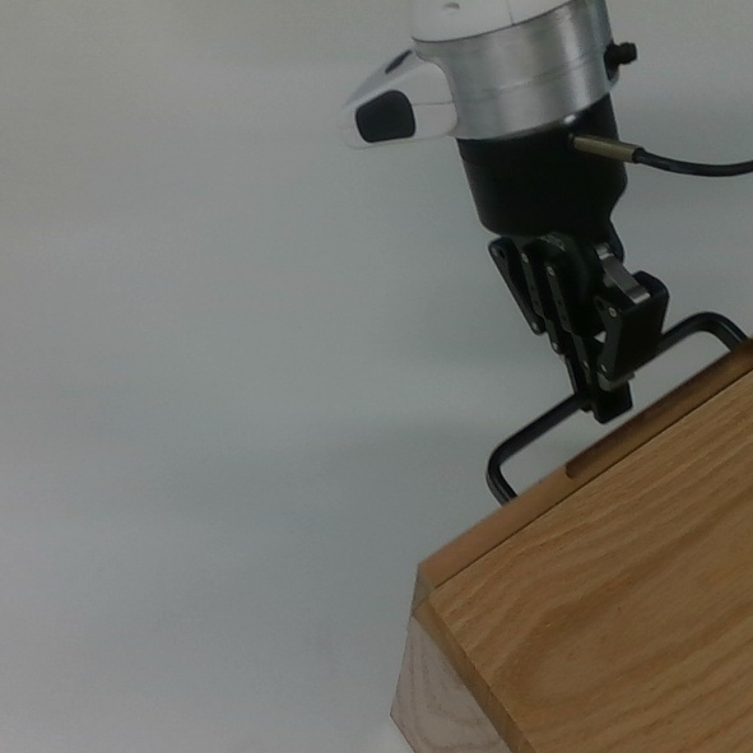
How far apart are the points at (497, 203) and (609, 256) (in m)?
0.060
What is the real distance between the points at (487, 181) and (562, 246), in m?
0.051
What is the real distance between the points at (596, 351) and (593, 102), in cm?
12.6
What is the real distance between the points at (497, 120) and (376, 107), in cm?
6.2
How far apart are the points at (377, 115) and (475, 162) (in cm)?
5.1
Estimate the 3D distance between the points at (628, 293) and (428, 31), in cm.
15.2
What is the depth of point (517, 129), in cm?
51.7
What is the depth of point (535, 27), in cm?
47.9
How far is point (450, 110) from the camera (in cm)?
51.1
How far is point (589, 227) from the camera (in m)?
0.534
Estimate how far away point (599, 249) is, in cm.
54.2
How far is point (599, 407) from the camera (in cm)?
60.8
